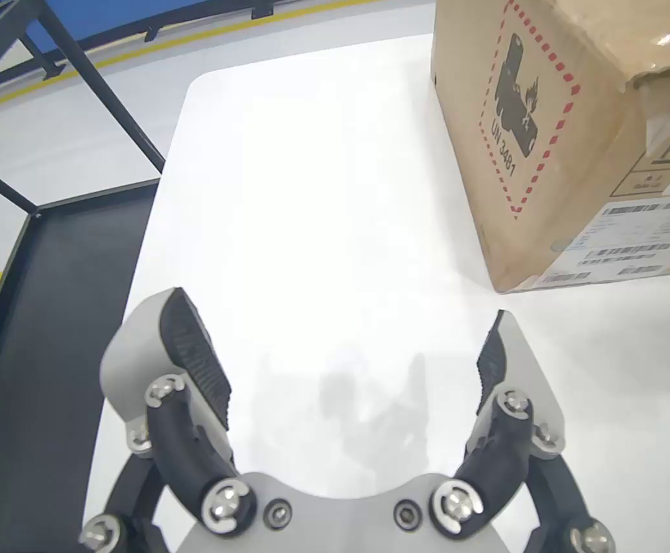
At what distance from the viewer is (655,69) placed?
92 mm

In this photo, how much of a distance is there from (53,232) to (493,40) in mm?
869

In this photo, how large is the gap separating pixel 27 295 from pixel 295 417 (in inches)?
27.65

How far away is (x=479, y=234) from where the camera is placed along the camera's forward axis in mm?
260

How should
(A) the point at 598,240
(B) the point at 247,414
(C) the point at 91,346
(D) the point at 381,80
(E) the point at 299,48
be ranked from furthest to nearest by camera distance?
(E) the point at 299,48 > (C) the point at 91,346 > (D) the point at 381,80 > (B) the point at 247,414 > (A) the point at 598,240

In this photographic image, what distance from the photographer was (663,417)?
0.171 meters

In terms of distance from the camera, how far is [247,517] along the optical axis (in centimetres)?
5.2

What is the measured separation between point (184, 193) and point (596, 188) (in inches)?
13.96

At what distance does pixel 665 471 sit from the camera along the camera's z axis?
0.510 ft

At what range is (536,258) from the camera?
0.191 m

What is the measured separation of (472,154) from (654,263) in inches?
6.16

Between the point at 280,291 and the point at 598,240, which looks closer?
the point at 598,240

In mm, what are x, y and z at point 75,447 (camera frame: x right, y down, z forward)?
(-391, 255, 430)

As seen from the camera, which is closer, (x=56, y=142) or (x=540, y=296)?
(x=540, y=296)

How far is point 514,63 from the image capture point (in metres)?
0.170

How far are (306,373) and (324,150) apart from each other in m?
0.241

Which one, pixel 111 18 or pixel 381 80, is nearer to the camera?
pixel 381 80

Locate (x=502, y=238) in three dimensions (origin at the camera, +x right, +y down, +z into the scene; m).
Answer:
(0.119, -0.027, 0.217)

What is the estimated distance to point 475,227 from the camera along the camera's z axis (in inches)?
10.59

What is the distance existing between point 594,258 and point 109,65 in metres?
2.659

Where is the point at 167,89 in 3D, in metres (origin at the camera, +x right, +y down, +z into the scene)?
(-0.894, -0.997, 1.679)

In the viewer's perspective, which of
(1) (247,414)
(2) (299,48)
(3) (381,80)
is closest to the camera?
(1) (247,414)

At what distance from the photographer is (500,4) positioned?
17.5cm
